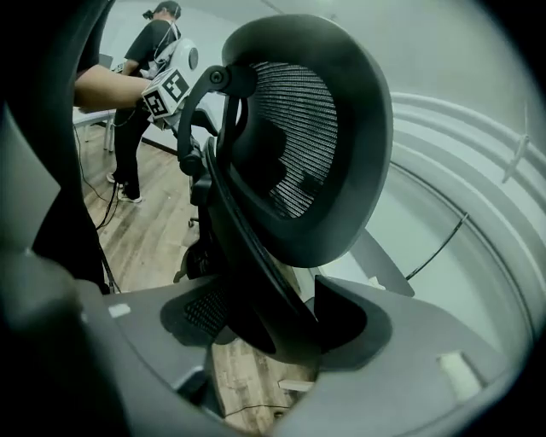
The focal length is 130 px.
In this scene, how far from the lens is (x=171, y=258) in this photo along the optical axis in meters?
0.818

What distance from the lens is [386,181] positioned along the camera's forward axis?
1.130 metres

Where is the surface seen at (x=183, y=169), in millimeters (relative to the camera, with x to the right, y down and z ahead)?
(-157, -81, 192)

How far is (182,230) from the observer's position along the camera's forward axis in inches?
41.77

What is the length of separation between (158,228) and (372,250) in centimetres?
180.9

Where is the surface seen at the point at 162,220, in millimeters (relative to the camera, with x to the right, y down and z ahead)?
(-1030, 45, 977)

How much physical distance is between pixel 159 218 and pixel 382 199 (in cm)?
223.6

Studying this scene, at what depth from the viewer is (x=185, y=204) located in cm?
130.6

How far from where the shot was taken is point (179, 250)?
0.909 m

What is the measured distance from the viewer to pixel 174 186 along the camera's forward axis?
1370mm

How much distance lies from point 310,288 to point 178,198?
182.6 centimetres

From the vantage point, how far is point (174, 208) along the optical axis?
45.69 inches

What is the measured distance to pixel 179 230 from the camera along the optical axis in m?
1.037

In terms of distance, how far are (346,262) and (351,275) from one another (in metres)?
0.121

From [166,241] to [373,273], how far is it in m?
1.673

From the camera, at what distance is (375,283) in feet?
2.414

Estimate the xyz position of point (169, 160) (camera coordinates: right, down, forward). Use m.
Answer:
(-1.695, -0.906, 1.660)
